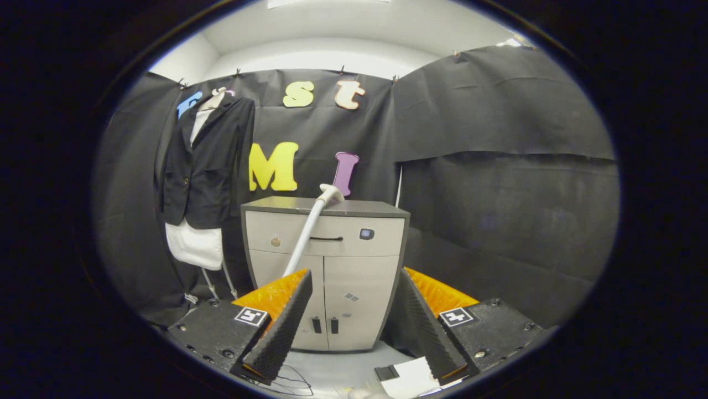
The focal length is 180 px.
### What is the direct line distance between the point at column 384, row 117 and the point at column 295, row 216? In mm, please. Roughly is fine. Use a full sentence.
The segment joining the point at column 384, row 117 and the point at column 295, row 216 has a length of 914 millimetres.

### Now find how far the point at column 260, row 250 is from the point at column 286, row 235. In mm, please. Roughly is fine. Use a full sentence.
Taking depth into account, the point at column 286, row 235 and the point at column 260, row 250 are 117 millimetres apart.

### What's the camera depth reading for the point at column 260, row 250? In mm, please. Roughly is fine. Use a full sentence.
The distance between the lens and the point at column 260, row 250 is 486 millimetres.

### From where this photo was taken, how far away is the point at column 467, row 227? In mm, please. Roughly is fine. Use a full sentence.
The z-distance from the camera to the point at column 467, row 227 is 593 millimetres.

